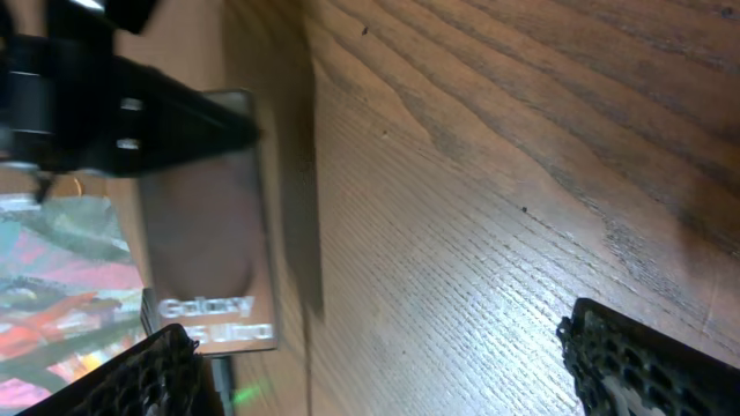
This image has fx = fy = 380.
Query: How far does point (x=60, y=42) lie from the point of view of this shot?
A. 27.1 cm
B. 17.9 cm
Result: B
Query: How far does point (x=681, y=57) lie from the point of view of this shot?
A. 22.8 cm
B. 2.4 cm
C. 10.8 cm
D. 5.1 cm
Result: C
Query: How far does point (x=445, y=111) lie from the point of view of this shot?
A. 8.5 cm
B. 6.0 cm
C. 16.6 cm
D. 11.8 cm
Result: C
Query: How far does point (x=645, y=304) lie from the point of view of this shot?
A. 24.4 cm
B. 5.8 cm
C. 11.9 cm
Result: C
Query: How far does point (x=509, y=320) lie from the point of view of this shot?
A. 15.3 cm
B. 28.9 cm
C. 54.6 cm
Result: A
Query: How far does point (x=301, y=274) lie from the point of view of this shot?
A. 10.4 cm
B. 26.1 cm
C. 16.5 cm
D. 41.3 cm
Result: B
